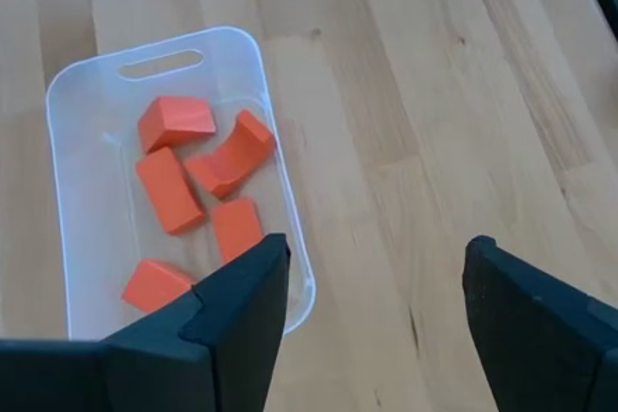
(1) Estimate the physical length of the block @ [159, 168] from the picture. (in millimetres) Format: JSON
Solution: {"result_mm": 65}
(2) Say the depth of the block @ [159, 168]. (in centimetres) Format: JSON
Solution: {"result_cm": 34.0}
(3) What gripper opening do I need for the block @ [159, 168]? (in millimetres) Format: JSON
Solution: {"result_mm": 30}
